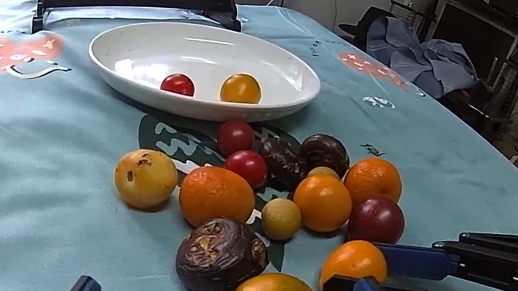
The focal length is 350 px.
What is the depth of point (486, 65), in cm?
111.9
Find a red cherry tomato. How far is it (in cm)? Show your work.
Position in the image: (249, 165)
Edges: (232, 154), (266, 178)
Apparent size = √((266 − 232)² + (178 − 154)²) = 42 px
Real size ≈ 2.9 cm
Depth = focal length × real size ÷ apparent size = 350 × 2.9 ÷ 42 = 24.2 cm
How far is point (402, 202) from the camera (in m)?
0.27
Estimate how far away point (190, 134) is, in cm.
29.2
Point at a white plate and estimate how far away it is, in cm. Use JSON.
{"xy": [135, 57], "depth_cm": 39.0}
